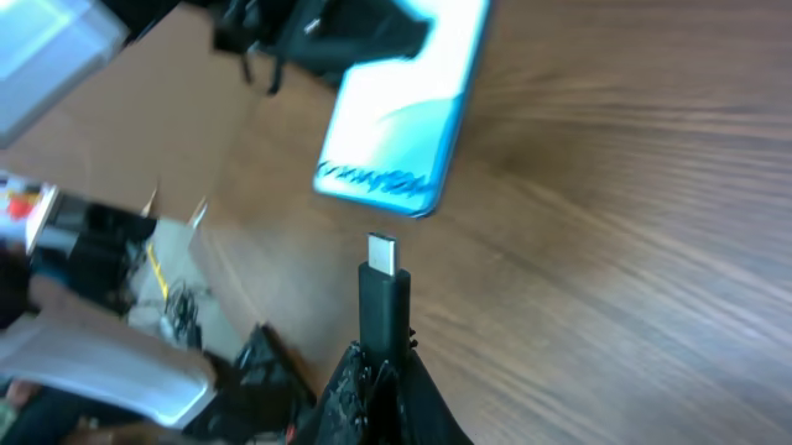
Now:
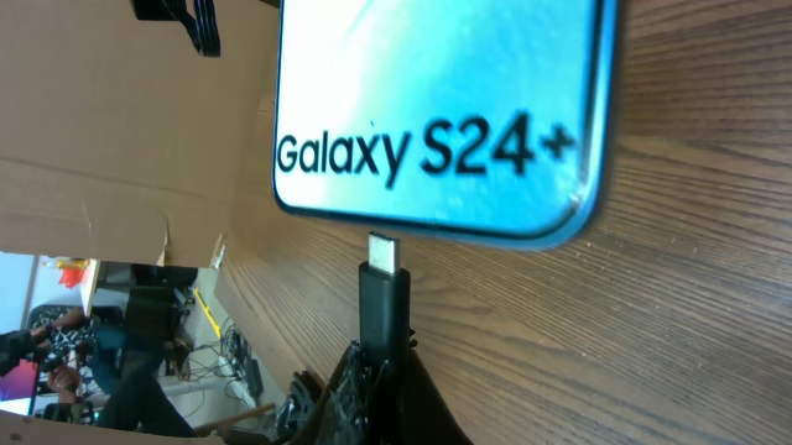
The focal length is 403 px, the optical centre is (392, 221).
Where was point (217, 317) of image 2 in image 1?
[167, 277]
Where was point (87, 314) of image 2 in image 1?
[29, 251]
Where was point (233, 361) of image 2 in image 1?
[176, 323]
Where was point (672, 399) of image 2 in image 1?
[525, 365]
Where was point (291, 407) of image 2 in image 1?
[248, 352]
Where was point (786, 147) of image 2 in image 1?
[619, 215]
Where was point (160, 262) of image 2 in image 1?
[145, 211]
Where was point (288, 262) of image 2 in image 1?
[265, 233]
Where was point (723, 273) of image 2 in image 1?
[570, 288]
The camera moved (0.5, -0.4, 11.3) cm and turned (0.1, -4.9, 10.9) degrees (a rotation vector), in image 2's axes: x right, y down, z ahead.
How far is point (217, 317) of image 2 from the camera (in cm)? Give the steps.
In image 1: (167, 277)
Lens distortion: small
With the camera's turn undone = (167, 277) rotated by (-0.1, 4.9, -10.9) degrees = (224, 312)
Disparity in x = 224 - 217 = 7 px, too small to triangulate
Depth by eye ≈ 283.7 cm
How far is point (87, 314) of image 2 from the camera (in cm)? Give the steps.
In image 1: (29, 251)
Lens distortion: small
With the camera's turn undone = (29, 251) rotated by (-0.1, 4.9, -10.9) degrees = (98, 310)
Disparity in x = 98 - 87 = 11 px
Pixels from centre = 98 - 392 = -294 px
Depth = (focal length * move right - pixels from centre * move ahead) / disparity = (403 * 0.5 - (-294) * 11.3) / 11 = (201.5 - (-3322.2)) / 11 = 3523.7 / 11 = 320.3 cm
